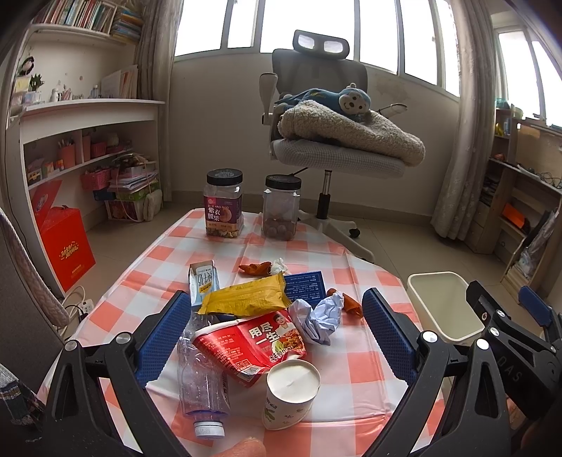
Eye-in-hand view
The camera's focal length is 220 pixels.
viewer distance to the spot at (339, 232): 37.2 inches
viewer distance to the spot at (175, 139): 50.0 inches
viewer distance to the spot at (325, 74): 35.8 inches
viewer distance to the spot at (317, 190): 56.0 inches
viewer distance to the spot at (379, 349): 11.2 inches
viewer distance to the spot at (408, 111): 43.5 inches
